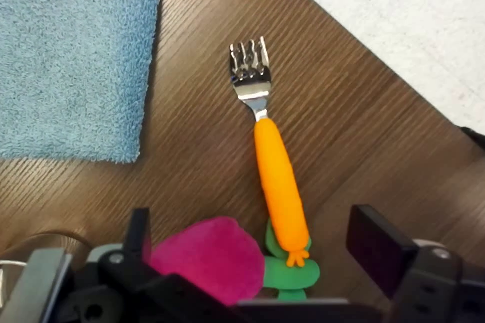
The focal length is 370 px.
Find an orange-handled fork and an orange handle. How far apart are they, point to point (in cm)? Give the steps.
Orange-handled fork: pixel (249, 55), depth ~ 24.0 cm
Orange handle: pixel (280, 190), depth ~ 22.8 cm
Offset in the image plane ~ 9.0 cm
Depth offset = 24.0 - 22.8 = 1.2 cm
Total distance = sqrt(offset in the image plane**2 + depth offset**2) = sqrt(9.0**2 + 1.2**2) = 9.1 cm
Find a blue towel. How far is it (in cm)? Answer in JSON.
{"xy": [34, 69], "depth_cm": 23.1}
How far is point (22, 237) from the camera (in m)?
0.27
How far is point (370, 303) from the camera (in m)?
0.26
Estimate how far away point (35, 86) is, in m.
0.23
